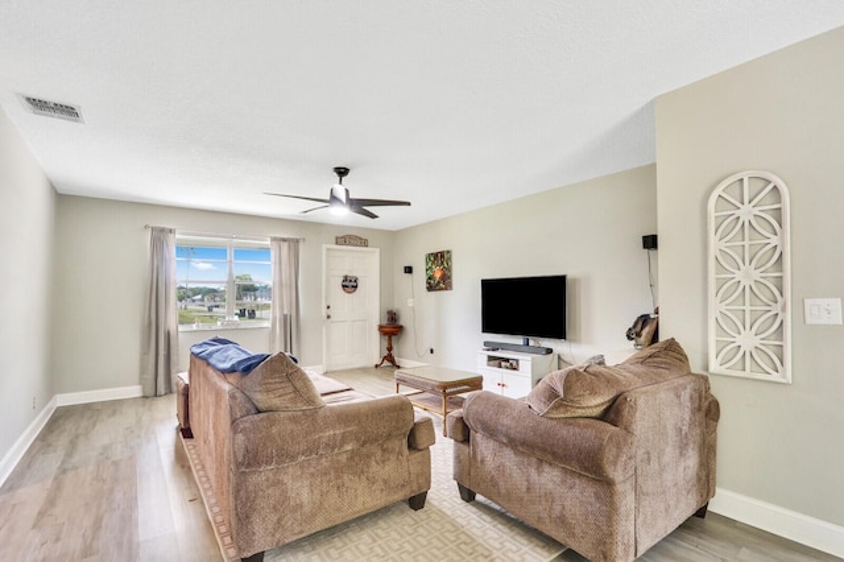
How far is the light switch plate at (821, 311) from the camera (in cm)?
196.0
